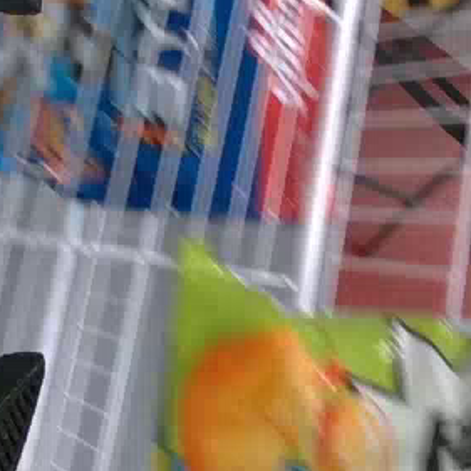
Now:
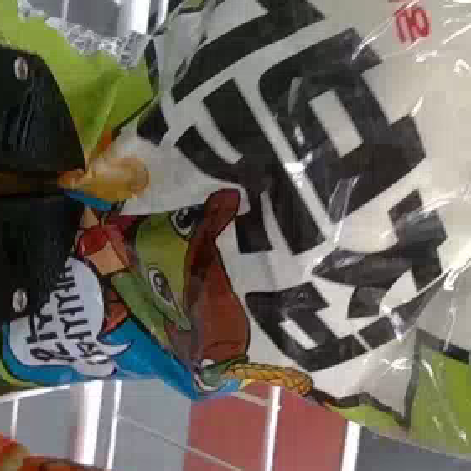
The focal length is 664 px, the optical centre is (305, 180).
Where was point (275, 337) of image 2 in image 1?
out of view
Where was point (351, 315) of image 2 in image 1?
out of view
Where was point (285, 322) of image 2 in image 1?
out of view
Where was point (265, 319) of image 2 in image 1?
out of view
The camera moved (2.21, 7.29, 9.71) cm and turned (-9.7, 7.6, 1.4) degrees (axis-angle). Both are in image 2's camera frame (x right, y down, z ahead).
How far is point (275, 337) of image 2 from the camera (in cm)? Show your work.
Same point in image 1: out of view, so can't triangulate
Depth by eye ≈ 13.8 cm
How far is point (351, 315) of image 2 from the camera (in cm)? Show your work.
Same point in image 1: out of view, so can't triangulate
Depth by eye ≈ 13.6 cm
